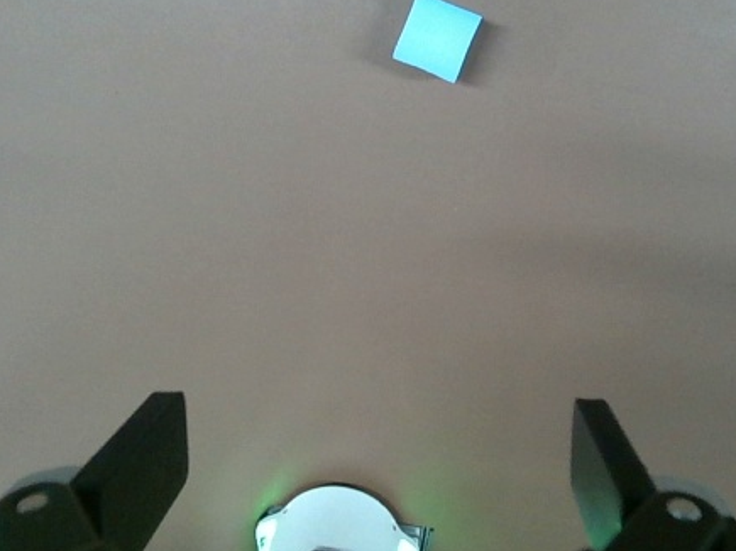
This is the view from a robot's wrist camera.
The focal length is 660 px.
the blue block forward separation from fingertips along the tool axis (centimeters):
41.3
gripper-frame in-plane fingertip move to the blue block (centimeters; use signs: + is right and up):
(2.3, 15.7)
